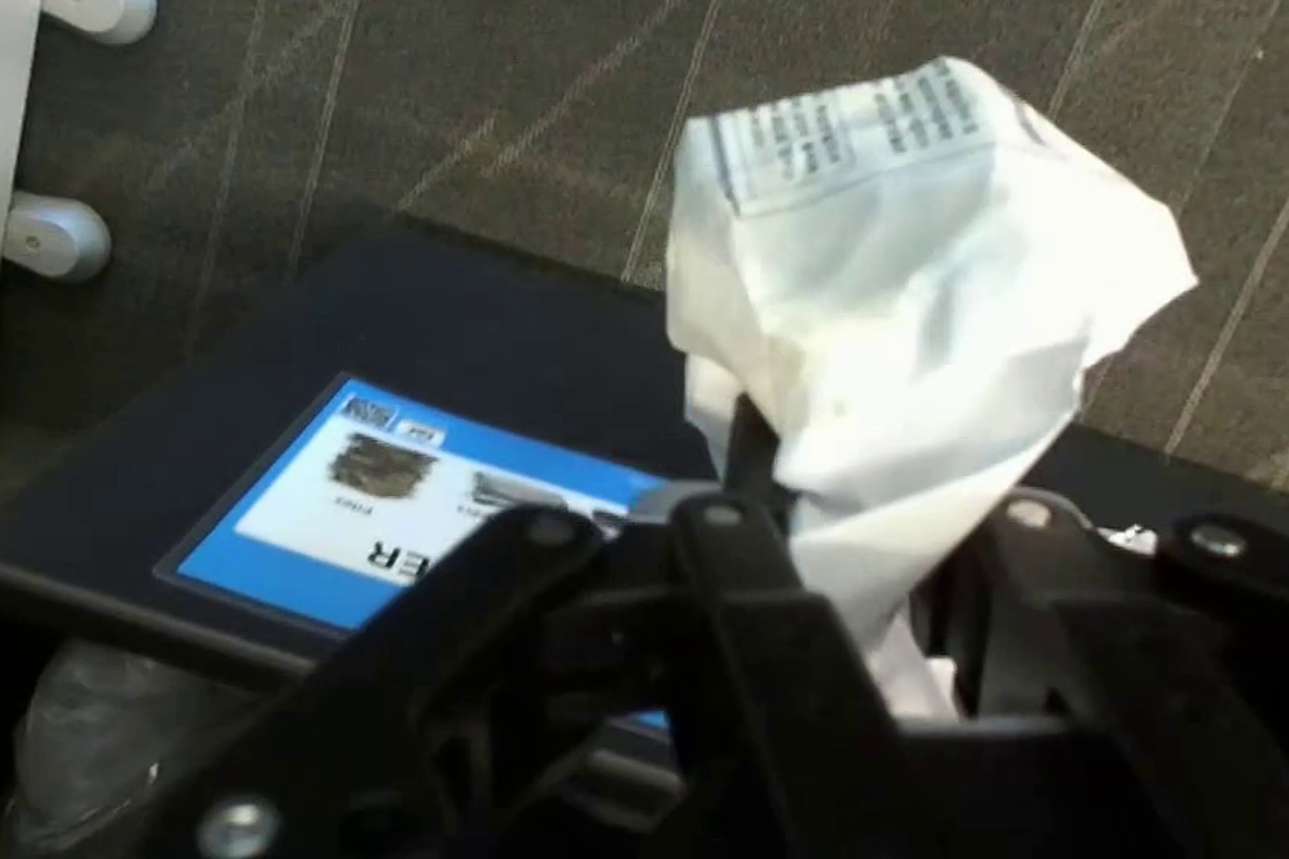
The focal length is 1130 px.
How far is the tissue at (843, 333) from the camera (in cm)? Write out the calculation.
True size ~ 5.2 cm
Endpoints: (668, 235), (1046, 447)
Size in the image = sqrt((1046 - 668)**2 + (447 - 235)**2) = 433 px
Distance from the camera = focal length * true size / size in the image = 1130 * 5.2 / 433 = 13.6 cm
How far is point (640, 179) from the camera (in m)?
1.07
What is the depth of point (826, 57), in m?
1.01
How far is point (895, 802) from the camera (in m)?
0.07
